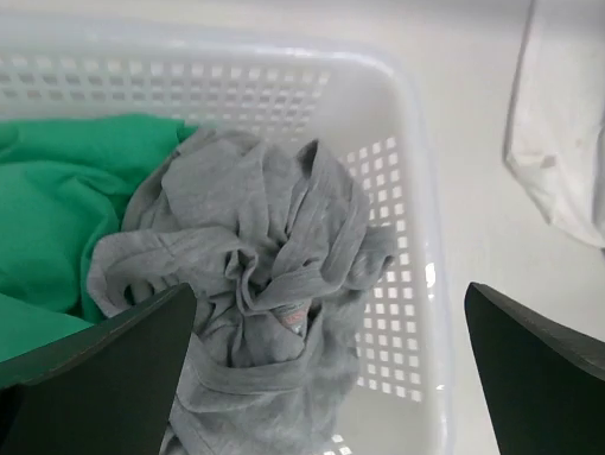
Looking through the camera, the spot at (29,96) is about 10.3 inches away.
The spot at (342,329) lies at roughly 11.3 inches from the camera.
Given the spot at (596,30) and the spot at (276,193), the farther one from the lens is the spot at (596,30).
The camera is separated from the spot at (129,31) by 9.3 inches.
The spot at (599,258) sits 17.5 inches from the camera.
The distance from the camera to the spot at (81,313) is 9.0 inches.
